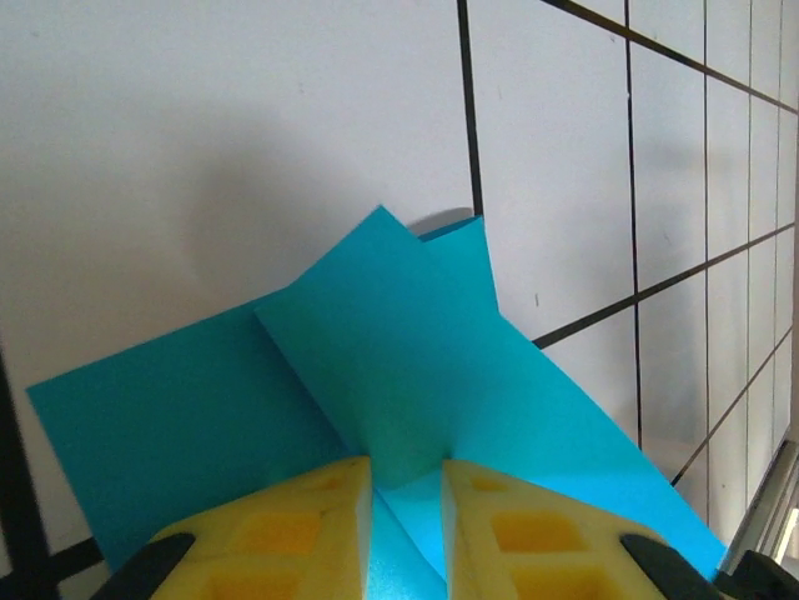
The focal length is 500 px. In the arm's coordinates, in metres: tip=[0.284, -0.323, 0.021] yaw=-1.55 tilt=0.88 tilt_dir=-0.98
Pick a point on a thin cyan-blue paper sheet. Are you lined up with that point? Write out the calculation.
Thin cyan-blue paper sheet: at (417, 371)
Going straight down, the gripper lands at: (392, 478)
Offset right in the image ~ 0.007 m
Offset up in the image ~ 0.021 m
Image right, in the arm's axes = (cos(yaw), sin(yaw)) = (cos(-1.55), sin(-1.55)) = (0.021, -1.000)
Image up, in the arm's axes = (-sin(yaw), cos(yaw)) = (1.000, 0.021)
Move = offset right * image right + offset up * image up = 0.007 * (0.021, -1.000) + 0.021 * (1.000, 0.021) = (0.021, -0.007) m
New position = tip + move = (0.284, -0.323) + (0.021, -0.007) = (0.305, -0.330) m
Length of the move = sqrt(0.021**2 + (-0.007)**2) = 0.022 m
Lined up (within 0.02 m)? 0.022 >= 0.02, so no
